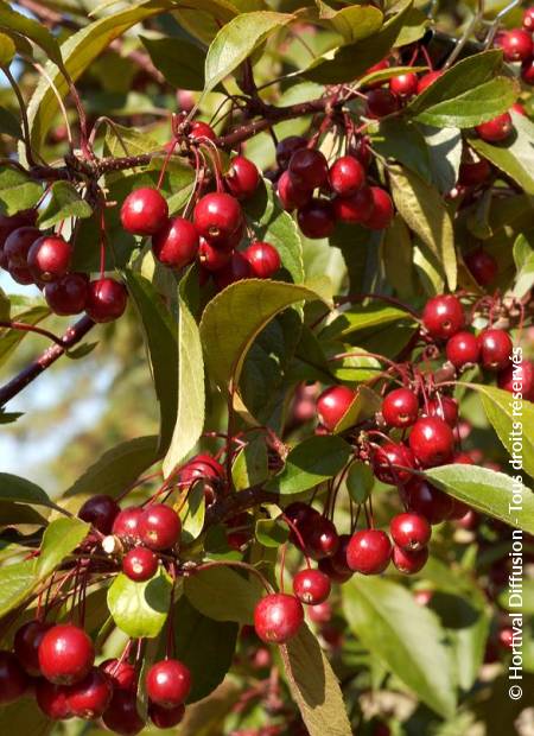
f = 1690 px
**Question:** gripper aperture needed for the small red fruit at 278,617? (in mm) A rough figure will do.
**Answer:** 14

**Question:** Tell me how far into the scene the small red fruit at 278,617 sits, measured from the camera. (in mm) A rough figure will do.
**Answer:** 448

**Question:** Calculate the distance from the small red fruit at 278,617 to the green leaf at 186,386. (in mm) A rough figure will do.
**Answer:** 67

